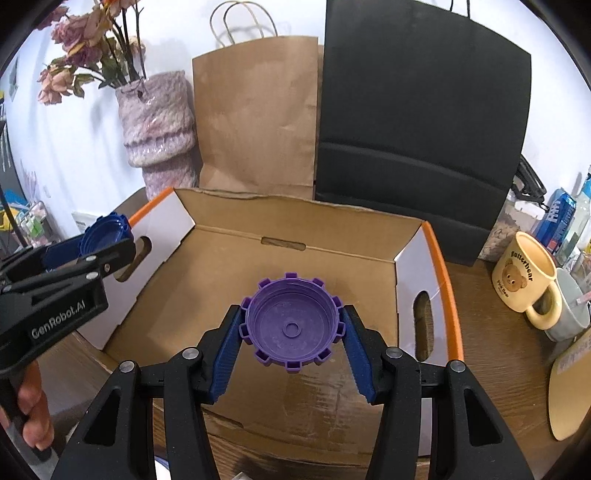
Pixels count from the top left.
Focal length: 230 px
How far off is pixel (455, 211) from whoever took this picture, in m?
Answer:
Around 0.226m
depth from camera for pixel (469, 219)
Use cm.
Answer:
Around 22.5cm
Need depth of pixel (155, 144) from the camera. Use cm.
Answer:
Around 27.1cm
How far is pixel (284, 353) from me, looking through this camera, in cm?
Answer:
Around 10.0cm
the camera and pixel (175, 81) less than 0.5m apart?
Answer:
Yep
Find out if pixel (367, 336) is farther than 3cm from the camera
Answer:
Yep
